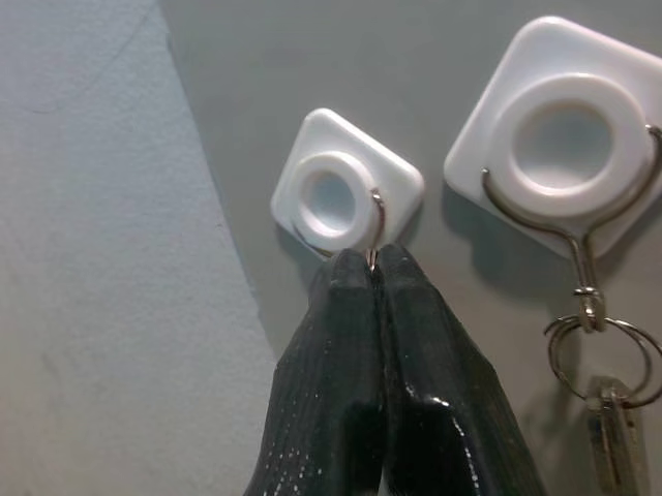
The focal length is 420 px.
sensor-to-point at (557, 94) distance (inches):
3.2
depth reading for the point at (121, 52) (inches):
6.3
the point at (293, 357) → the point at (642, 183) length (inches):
2.9
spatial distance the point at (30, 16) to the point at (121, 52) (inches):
2.6
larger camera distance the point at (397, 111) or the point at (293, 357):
point at (397, 111)
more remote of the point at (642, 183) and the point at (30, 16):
point at (30, 16)
